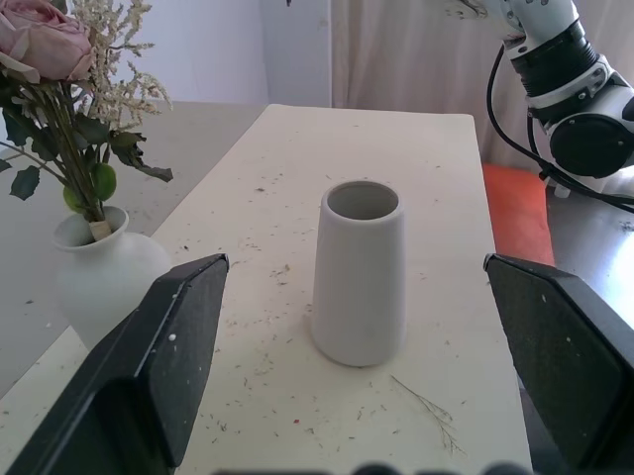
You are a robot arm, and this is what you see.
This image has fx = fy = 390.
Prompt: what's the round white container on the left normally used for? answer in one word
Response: flowers

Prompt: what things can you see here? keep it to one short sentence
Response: i can see a tall white vase, a round white vase with flowers, a table with plant debris on it, black gripper fingers, part of a robot arm, a curtain and something orange-red.

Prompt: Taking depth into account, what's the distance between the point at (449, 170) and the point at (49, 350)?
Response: Approx. 20.7 in

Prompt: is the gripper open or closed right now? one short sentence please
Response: the gripper is open.

